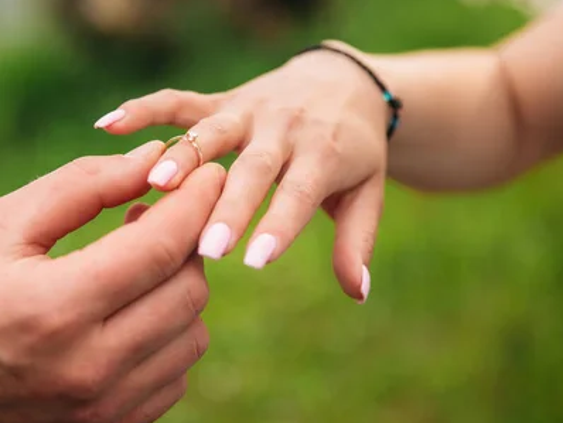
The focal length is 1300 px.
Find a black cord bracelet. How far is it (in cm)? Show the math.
Pixel: (381, 85)
Edge pixels: (317, 44), (399, 115)
Size in pixels = sqrt((399 - 317)^2 + (115 - 44)^2) = 108 px
True size: about 5.3 cm
Depth = focal length * true size / size in pixels = 1300 * 5.3 / 108 = 63.8 cm
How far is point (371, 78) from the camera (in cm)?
63.6
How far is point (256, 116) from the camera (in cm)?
60.1
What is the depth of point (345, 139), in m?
0.593
